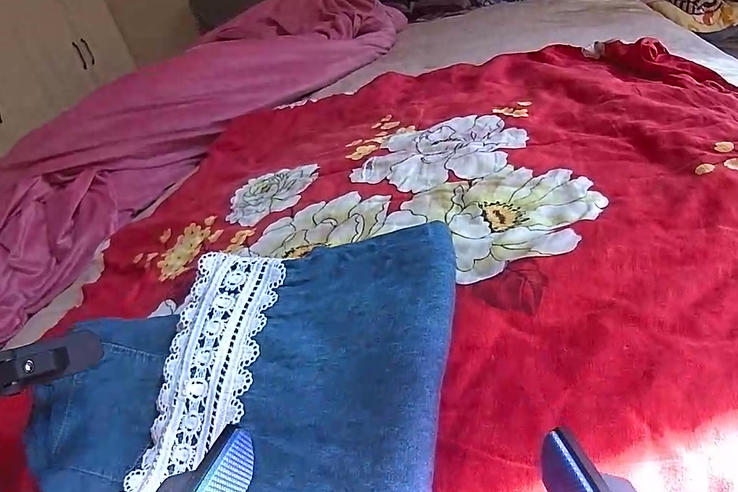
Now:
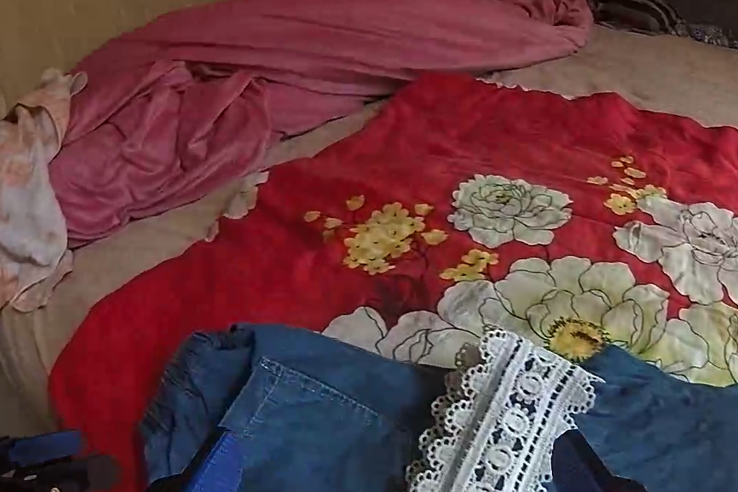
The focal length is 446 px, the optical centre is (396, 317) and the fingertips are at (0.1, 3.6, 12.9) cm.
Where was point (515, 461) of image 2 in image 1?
[225, 326]
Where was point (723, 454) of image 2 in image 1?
[410, 274]
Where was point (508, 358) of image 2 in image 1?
[218, 267]
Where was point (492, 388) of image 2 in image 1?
[208, 288]
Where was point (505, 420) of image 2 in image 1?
[215, 303]
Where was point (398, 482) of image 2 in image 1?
[160, 379]
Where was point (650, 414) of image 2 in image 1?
[340, 269]
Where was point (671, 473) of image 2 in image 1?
[360, 301]
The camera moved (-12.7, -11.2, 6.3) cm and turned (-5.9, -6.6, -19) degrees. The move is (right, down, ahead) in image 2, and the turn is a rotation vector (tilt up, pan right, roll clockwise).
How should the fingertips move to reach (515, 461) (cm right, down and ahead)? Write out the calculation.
Same point in image 1: (225, 326)
Lens distortion: too large to triangulate
Depth ≈ 19.4 cm
Right of the camera ≈ 5.5 cm
Down from the camera ≈ 6.7 cm
From the fingertips = (right, down, depth) - fingertips = (5.5, 6.7, 19.4) - (0.1, 3.6, 12.9) = (5.4, 3.1, 6.5) cm
Between the fingers? no
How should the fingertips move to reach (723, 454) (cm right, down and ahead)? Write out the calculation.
Same point in image 1: (410, 274)
Lens distortion: too large to triangulate
Depth ≈ 17.7 cm
Right of the camera ≈ 17.0 cm
Down from the camera ≈ 7.1 cm
From the fingertips = (right, down, depth) - fingertips = (17.0, 7.1, 17.7) - (0.1, 3.6, 12.9) = (16.9, 3.5, 4.8) cm
Between the fingers? no
